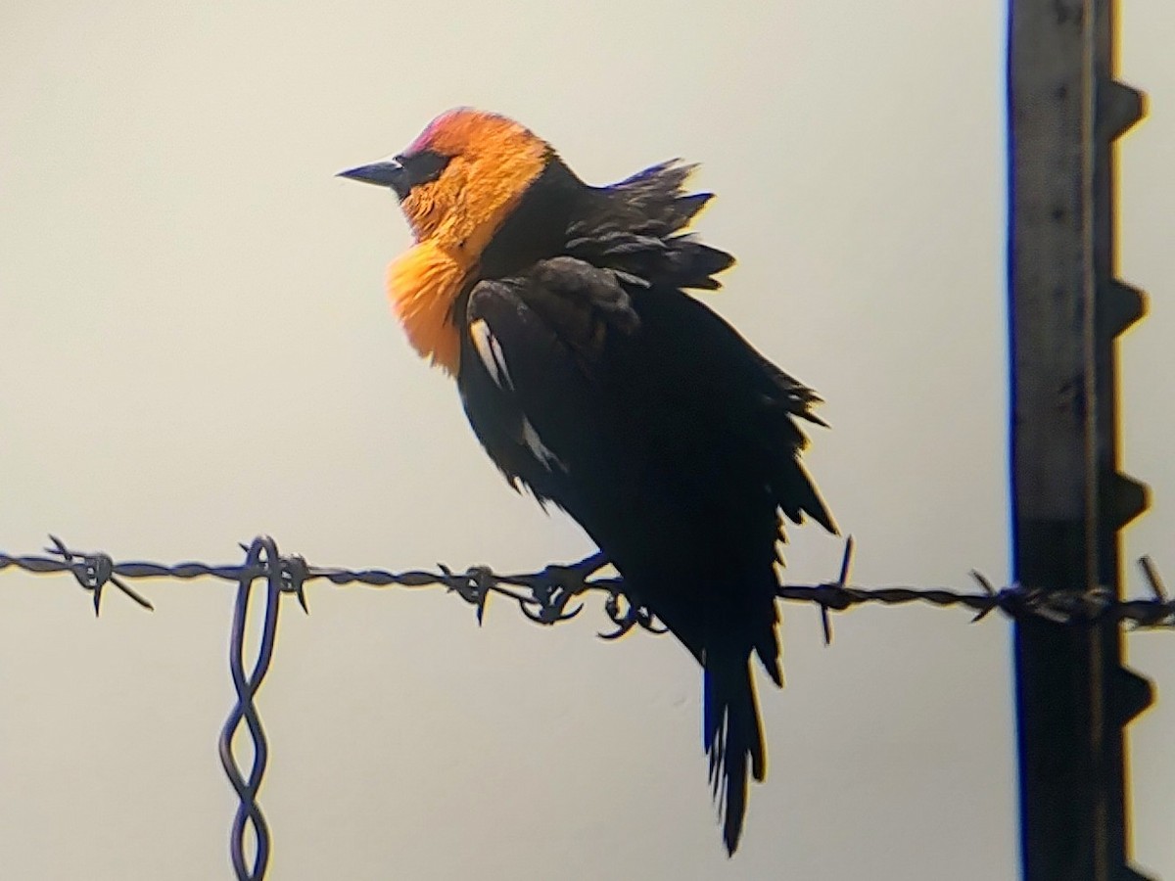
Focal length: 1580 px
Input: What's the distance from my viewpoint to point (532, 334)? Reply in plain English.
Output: Close to 43.8 cm.
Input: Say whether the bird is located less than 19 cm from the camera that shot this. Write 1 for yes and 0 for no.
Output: 0
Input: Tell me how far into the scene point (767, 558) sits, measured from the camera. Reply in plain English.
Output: It's about 44.2 cm away.
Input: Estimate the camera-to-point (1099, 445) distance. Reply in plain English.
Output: Its depth is about 39.1 cm.
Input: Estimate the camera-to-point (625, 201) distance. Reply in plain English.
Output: The depth is 45.8 cm.
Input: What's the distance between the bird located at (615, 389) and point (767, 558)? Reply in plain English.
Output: Roughly 6.4 cm in a straight line.
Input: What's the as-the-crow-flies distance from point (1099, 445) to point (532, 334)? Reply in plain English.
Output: ~15.3 cm
